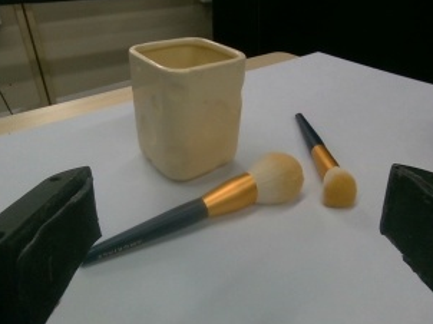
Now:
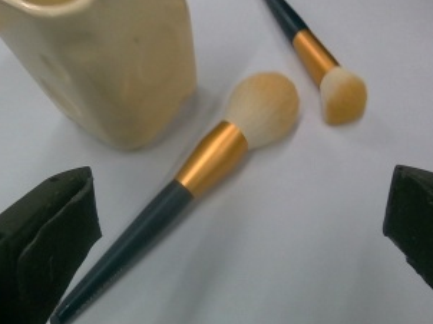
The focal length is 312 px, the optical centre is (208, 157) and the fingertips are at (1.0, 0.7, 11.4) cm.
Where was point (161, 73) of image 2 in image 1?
[212, 131]
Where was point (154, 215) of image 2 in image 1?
[176, 214]
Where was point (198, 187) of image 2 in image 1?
[214, 207]
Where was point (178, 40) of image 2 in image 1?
[229, 117]
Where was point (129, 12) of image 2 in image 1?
[207, 85]
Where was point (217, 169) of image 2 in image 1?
[232, 201]
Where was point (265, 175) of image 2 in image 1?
[267, 223]
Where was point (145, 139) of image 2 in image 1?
[187, 176]
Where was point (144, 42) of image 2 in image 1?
[209, 104]
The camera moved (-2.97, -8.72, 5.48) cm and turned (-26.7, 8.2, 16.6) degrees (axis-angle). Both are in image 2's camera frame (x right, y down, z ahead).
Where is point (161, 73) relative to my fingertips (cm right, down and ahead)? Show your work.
In image 1: (212, 131)
Lens distortion: small
Corrected for the turn = (212, 131) rotated by (26.7, -8.2, -16.6) degrees = (131, -26)
Disparity in y = -26 − 73 = -99 px
Pixels from centre = -26 − 157 = -183 px
Depth = (focal length × move down − pixels from centre × move ahead) ÷ disparity = (312 × (-8.72) − (-183) × 5.48) ÷ (-99) = (-2720.64 − (-1002.84)) ÷ (-99) = -1717.8 ÷ (-99) = 17.4 cm
Right of the camera = (x − centre x) × depth ÷ focal length = (161 − 208) × 17.4 ÷ 312 = -2.6 cm
Down from the camera = (y − centre y) × depth ÷ focal length = (73 − 157) × 17.4 ÷ 312 = -4.7 cm
Offset = (right, down, depth) − fingertips = (-2.6, -4.7, 17.4) − (1.0, 0.7, 11.4) = (-3.6, -5.4, 6.0) cm
Between the fingers? no
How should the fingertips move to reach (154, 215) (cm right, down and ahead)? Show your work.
In image 1: (176, 214)
Lens distortion: small
Corrected for the turn = (176, 214) rotated by (26.7, -8.2, -16.6) degrees = (125, 81)
Disparity in y = 81 − 215 = -134 px
Pixels from centre = 81 − 157 = -76 px
Depth = (focal length × move down − pixels from centre × move ahead) ÷ disparity = (312 × (-8.72) − (-76) × 5.48) ÷ (-134) = (-2720.64 − (-416.48)) ÷ (-134) = -2304.16 ÷ (-134) = 17.2 cm
Right of the camera = (x − centre x) × depth ÷ focal length = (154 − 208) × 17.2 ÷ 312 = -3.0 cm
Down from the camera = (y − centre y) × depth ÷ focal length = (215 − 157) × 17.2 ÷ 312 = 3.2 cm
Offset = (right, down, depth) − fingertips = (-3.0, 3.2, 17.2) − (1.0, 0.7, 11.4) = (-4.0, 2.5, 5.8) cm
Between the fingers? no
